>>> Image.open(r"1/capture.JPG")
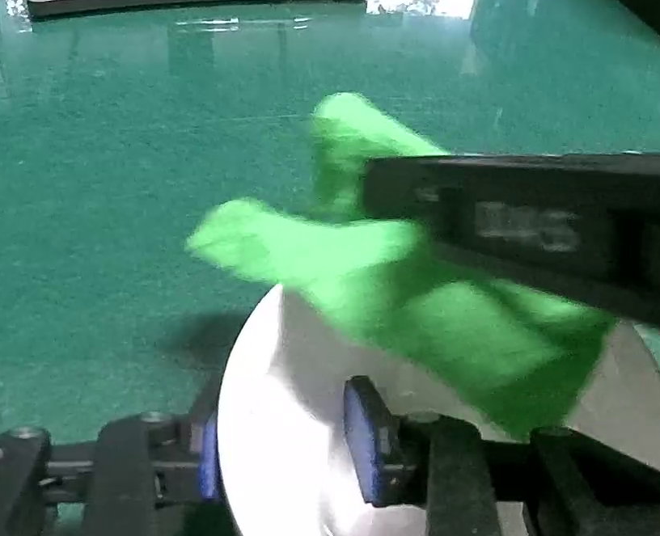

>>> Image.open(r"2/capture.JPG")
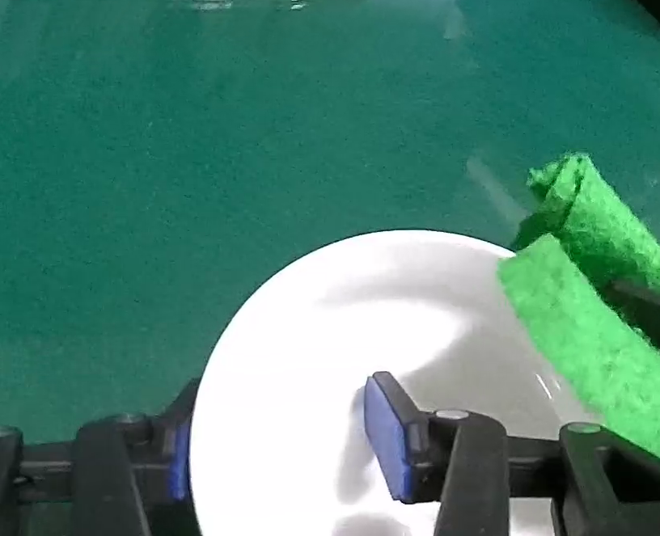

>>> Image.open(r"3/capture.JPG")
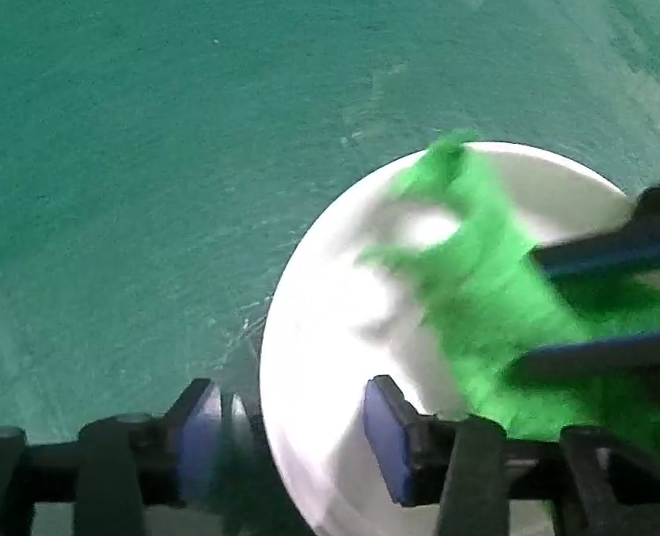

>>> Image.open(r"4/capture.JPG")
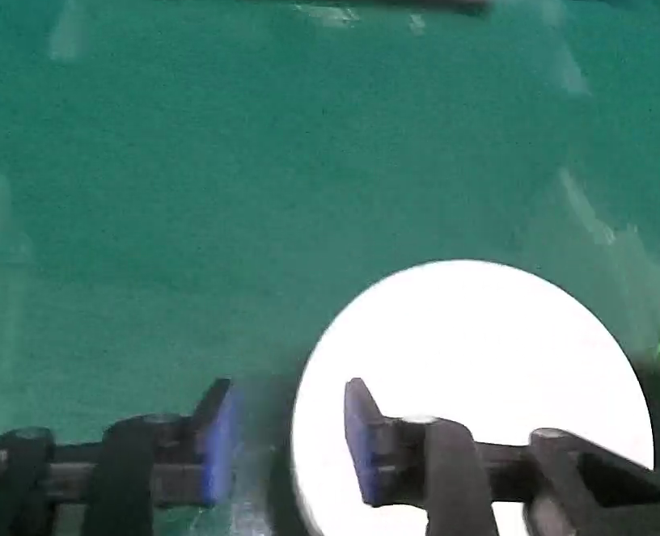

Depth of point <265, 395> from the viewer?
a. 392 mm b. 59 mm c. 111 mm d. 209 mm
d
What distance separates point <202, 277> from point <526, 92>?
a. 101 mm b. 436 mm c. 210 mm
c
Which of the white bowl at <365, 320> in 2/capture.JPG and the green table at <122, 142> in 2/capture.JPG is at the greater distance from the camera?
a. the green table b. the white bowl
a
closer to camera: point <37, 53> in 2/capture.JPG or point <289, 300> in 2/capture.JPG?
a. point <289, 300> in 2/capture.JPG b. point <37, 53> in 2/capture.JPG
a
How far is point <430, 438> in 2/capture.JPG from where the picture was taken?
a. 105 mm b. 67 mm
a
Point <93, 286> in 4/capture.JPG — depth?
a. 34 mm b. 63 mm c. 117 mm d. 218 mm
d
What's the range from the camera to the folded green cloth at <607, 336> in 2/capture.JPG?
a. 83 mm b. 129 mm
b
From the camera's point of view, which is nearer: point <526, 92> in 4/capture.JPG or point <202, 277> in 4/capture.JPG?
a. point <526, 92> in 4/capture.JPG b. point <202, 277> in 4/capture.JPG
b
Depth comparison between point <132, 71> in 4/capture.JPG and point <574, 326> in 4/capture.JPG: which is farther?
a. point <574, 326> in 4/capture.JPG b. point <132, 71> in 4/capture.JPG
b
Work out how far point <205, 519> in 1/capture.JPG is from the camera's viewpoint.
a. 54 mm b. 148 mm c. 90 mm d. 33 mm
b
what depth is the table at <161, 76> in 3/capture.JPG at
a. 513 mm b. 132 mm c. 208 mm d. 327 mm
c
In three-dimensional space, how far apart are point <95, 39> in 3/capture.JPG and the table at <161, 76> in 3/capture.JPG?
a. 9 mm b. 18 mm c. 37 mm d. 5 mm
c
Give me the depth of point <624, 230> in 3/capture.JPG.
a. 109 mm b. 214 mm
a
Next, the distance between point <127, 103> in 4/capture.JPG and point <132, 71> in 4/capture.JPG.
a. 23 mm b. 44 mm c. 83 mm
a
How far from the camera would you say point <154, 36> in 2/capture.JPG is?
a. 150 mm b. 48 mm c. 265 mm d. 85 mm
c
